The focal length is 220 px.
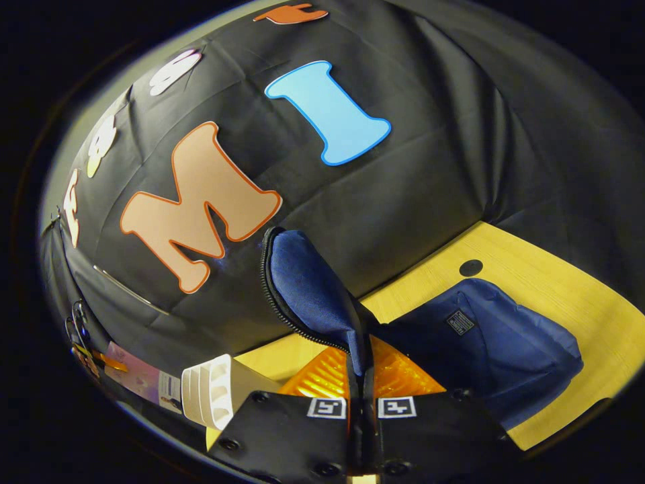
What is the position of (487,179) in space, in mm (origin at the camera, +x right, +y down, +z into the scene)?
(387, -180, 384)

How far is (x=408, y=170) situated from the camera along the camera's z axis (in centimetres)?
38.3

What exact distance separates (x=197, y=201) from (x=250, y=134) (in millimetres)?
177

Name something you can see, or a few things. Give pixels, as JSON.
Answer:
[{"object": "yellow tabletop", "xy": [592, 315]}]

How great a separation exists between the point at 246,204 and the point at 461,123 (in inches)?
19.52

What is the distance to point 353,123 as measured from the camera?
0.349 metres

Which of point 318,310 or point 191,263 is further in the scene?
point 191,263

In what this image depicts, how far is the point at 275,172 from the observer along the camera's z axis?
0.376 metres

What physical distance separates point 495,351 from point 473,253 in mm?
277

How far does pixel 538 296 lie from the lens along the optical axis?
7.63 inches

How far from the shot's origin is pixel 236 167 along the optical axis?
1.198 feet

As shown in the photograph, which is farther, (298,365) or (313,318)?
(298,365)

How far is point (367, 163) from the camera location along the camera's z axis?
1.234ft

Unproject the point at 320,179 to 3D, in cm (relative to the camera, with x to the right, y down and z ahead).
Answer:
(-0.6, -13.2, 38.5)

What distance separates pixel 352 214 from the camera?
41.3cm

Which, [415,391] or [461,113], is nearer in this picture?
[415,391]

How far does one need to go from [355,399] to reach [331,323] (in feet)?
0.150

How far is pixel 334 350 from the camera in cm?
11.0
